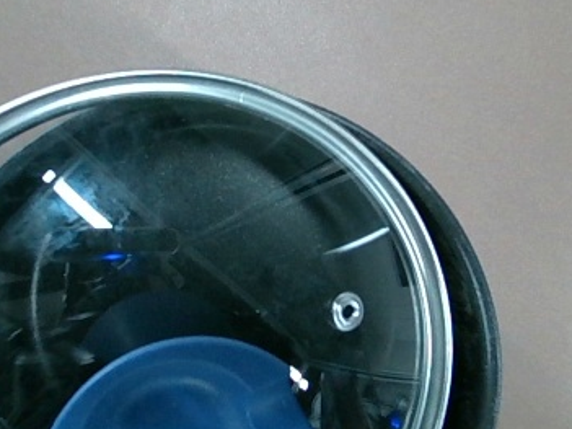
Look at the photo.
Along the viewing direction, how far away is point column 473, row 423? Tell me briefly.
About 20.0 cm.
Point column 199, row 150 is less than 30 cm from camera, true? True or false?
true
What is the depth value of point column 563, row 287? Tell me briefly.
Somewhere near 28.1 cm.
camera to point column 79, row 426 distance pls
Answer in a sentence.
The depth is 13.0 cm.
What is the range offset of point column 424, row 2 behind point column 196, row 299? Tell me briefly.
Around 5.6 cm, I think.
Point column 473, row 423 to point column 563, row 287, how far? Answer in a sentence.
It's about 10.7 cm.
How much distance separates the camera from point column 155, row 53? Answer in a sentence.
Point column 155, row 53 sits about 25.0 cm away.
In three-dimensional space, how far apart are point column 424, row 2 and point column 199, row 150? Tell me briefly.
Straight line: 12.1 cm.
